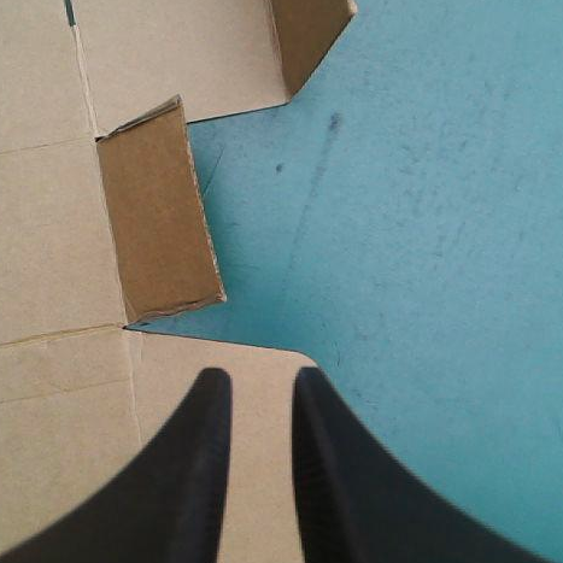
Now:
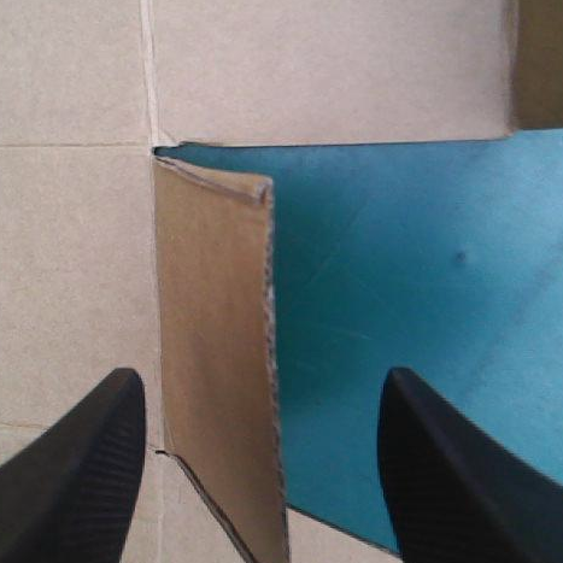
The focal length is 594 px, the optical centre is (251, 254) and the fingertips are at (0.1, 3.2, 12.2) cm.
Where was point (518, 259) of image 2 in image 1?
[306, 163]
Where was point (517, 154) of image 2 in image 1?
[294, 111]
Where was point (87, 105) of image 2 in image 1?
[49, 121]
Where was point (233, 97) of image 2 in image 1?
[140, 103]
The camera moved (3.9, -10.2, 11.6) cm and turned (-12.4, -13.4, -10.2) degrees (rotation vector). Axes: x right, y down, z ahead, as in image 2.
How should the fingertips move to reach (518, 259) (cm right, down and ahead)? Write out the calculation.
In image 1: (306, 163)
Lens distortion: small
With the camera's turn undone = (306, 163) rotated by (12.4, 13.4, 10.2) degrees = (489, 42)
Shift in y = 42 - 259 = -217 px
Pixels from centre = 42 - 254 = -212 px
Depth = (focal length * move down - pixels from centre * move ahead) / shift = (594 * (-10.2) - (-212) * 11.6) / (-217) = (-6058.8 - (-2459.2)) / (-217) = -3599.6 / (-217) = 16.6 cm
Right of the camera = (x - centre x) * depth / focal length = (518 - 251) * 16.6 / 594 = 7.5 cm
Down from the camera = (y - centre y) * depth / focal length = (259 - 254) * 16.6 / 594 = 0.1 cm
From the fingertips = (right, down, depth) - fingertips = (7.5, 0.1, 16.6) - (0.1, 3.2, 12.2) = (7.4, -3.1, 4.4) cm
Would the fingertips close on that exact spot? no
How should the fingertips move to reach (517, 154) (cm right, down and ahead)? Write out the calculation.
In image 1: (294, 111)
Lens distortion: small
With the camera's turn undone = (294, 111) rotated by (12.4, 13.4, 10.2) degrees = (490, -22)
Shift in y = -22 - 154 = -176 px
Pixels from centre = -22 - 254 = -276 px
Depth = (focal length * move down - pixels from centre * move ahead) / shift = (594 * (-10.2) - (-276) * 11.6) / (-176) = (-6058.8 - (-3201.6)) / (-176) = -2857.2 / (-176) = 16.2 cm
Right of the camera = (x - centre x) * depth / focal length = (517 - 251) * 16.2 / 594 = 7.3 cm
Down from the camera = (y - centre y) * depth / focal length = (154 - 254) * 16.2 / 594 = -2.7 cm
From the fingertips = (right, down, depth) - fingertips = (7.3, -2.7, 16.2) - (0.1, 3.2, 12.2) = (7.2, -5.9, 4.0) cm
Would the fingertips close on that exact spot? no
